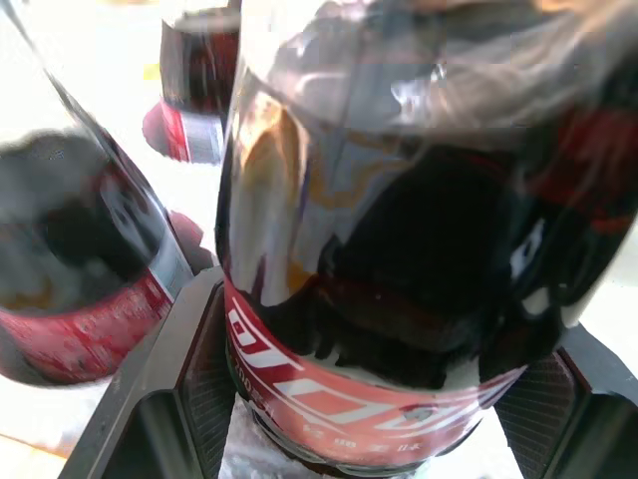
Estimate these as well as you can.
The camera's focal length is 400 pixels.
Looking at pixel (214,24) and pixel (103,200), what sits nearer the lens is pixel (103,200).
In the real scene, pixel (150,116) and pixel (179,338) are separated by 0.133 m, point to point.
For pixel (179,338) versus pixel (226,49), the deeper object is pixel (226,49).
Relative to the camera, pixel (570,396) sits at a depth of 0.060 m.
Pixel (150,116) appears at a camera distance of 0.167 m.
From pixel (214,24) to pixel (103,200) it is 0.086 m.
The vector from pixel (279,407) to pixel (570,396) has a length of 0.046 m.
